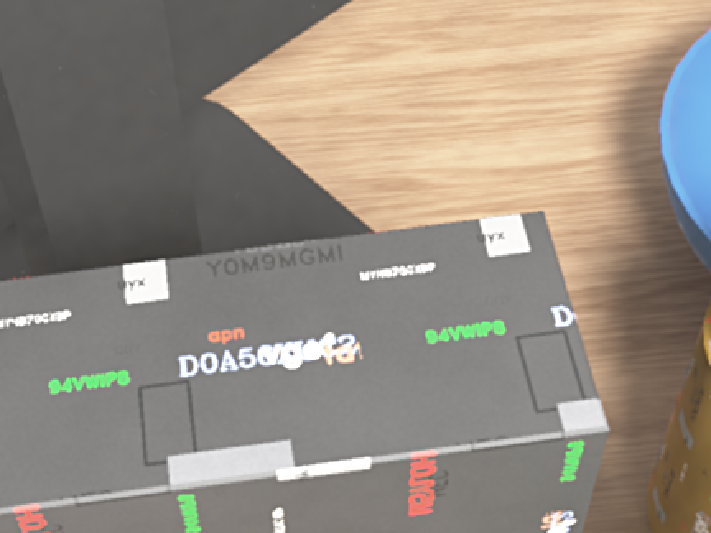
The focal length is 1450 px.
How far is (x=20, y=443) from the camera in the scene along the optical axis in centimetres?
28.7

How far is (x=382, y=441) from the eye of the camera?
0.286 meters

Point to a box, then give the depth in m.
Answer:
(199, 514), 0.291 m

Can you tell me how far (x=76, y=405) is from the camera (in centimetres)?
29.2

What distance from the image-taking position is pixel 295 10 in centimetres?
51.7

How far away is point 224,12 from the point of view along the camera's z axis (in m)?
0.489

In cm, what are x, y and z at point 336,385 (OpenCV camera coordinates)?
(-0.4, 2.4, 29.4)

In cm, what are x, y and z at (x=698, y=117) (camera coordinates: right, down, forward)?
(13.9, -6.0, 59.7)

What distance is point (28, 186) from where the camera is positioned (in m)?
0.437

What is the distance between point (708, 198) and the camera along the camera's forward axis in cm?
59.6

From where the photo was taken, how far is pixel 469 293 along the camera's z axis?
1.009ft
